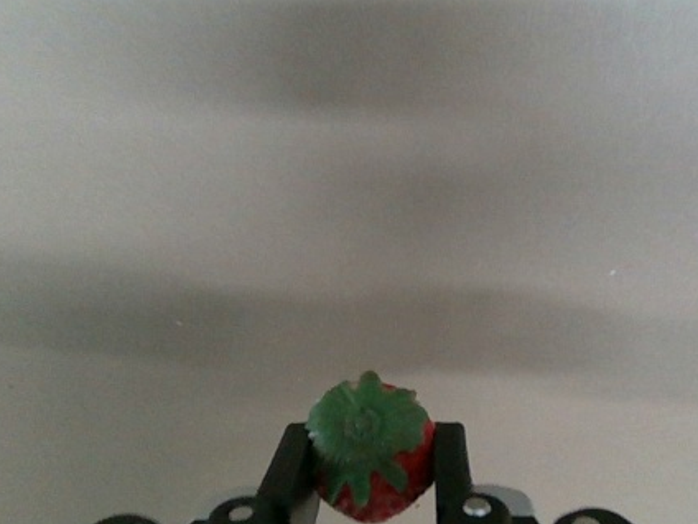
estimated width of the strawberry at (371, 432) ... 0.027 m
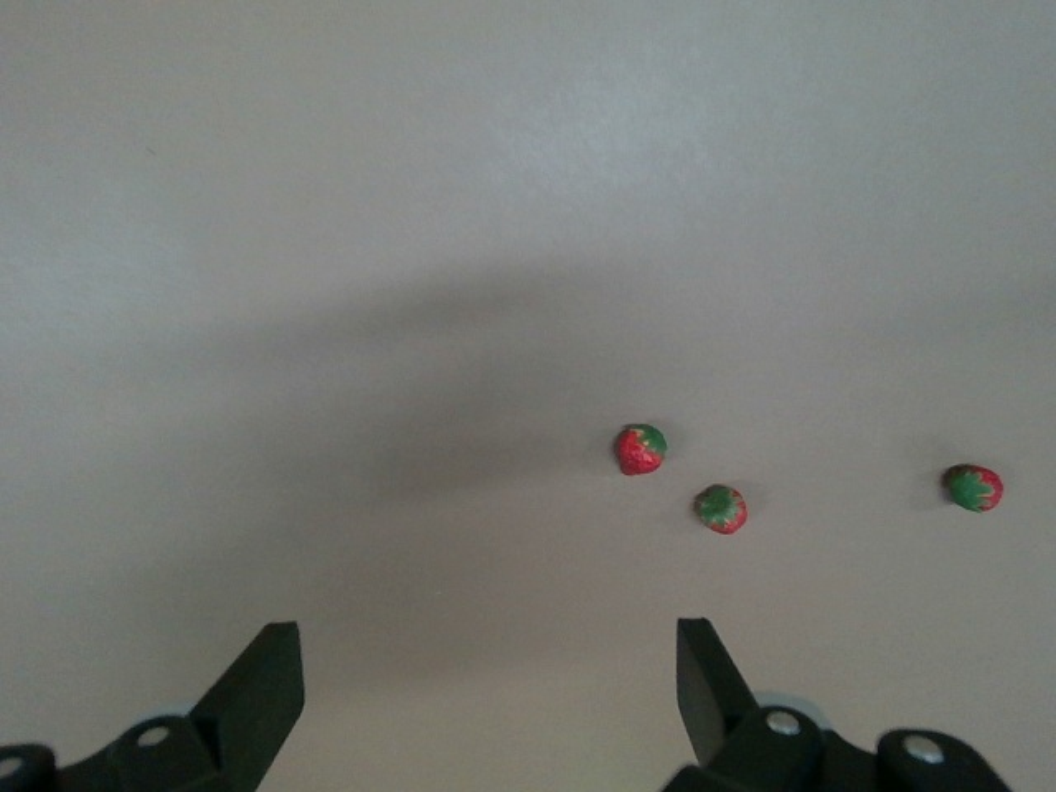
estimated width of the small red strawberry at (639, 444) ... 0.033 m
